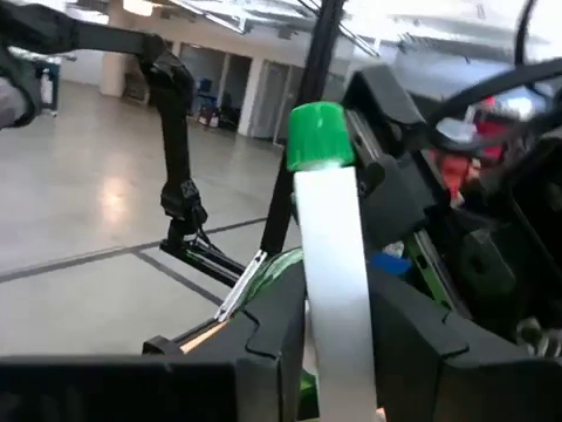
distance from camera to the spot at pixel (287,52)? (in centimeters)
The camera is 550.3 centimeters from the spot at pixel (287,52).
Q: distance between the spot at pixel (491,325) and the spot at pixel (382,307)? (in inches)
Best guess: 3.3 inches.
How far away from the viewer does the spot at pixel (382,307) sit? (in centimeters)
Depth: 8.2 centimeters.
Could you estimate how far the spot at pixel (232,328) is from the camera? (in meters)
The depth is 0.067 meters.
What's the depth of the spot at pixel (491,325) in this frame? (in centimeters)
Approximately 13.9 centimeters.
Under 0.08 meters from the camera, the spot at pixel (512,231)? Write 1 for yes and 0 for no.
0
